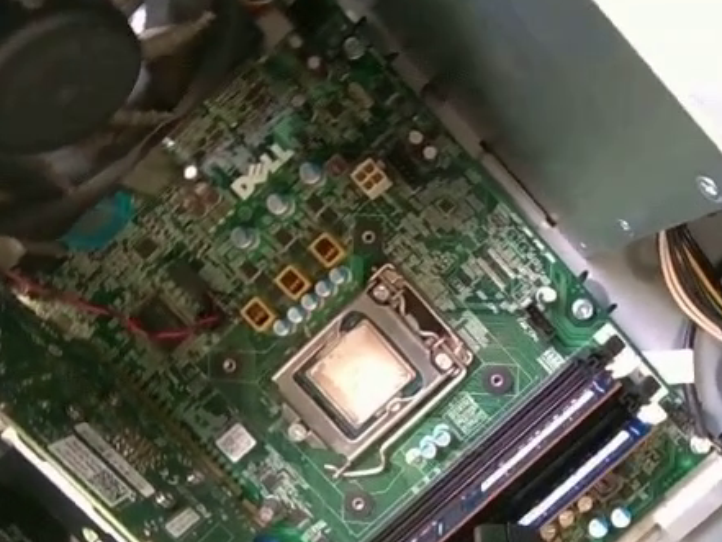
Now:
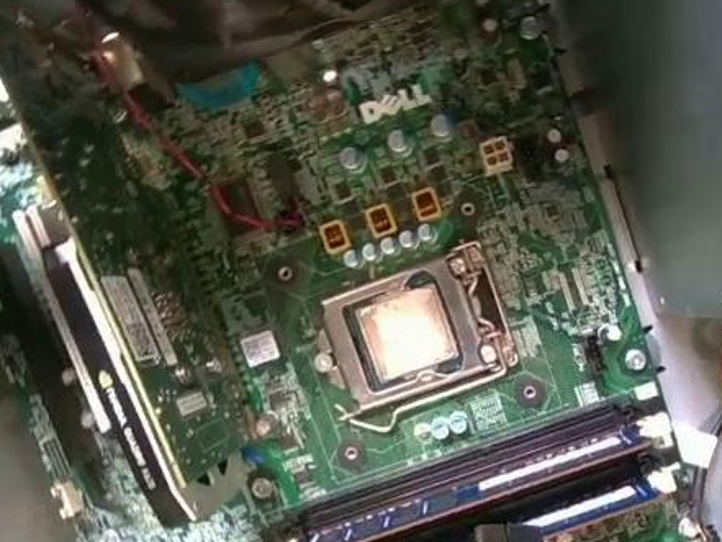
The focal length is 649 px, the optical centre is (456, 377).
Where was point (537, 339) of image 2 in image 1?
[483, 329]
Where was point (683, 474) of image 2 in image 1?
[674, 396]
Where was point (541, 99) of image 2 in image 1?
[392, 107]
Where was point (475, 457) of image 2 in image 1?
[471, 461]
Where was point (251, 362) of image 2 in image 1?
[234, 458]
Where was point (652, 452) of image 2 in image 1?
[632, 390]
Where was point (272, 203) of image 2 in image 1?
[191, 308]
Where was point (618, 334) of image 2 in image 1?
[553, 294]
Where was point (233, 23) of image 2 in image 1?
[66, 170]
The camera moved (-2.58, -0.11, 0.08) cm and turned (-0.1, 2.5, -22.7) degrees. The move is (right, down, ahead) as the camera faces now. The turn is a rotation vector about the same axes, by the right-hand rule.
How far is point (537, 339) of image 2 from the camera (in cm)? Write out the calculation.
In image 1: (483, 329)
Lens distortion: small
Without the rotation = (483, 329) rotated by (0.1, -2.5, 22.7) degrees = (472, 337)
Shift in x = 472 - 537 = -65 px
Pixels from centre = 472 - 456 = 16 px
Depth = (focal length * move right - pixels from centre * move ahead) / shift = (649 * (-2.58) - 16 * 0.08) / (-65) = (-1674.42 - 1.28) / (-65) = -1675.7 / (-65) = 25.8 cm
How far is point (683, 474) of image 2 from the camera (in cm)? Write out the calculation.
In image 1: (674, 396)
Lens distortion: small
Without the rotation = (674, 396) rotated by (0.1, -2.5, 22.7) degrees = (620, 471)
Shift in x = 620 - 683 = -63 px
Pixels from centre = 620 - 456 = 164 px
Depth = (focal length * move right - pixels from centre * move ahead) / shift = (649 * (-2.58) - 164 * 0.08) / (-63) = (-1674.42 - 13.12) / (-63) = -1687.54 / (-63) = 26.8 cm
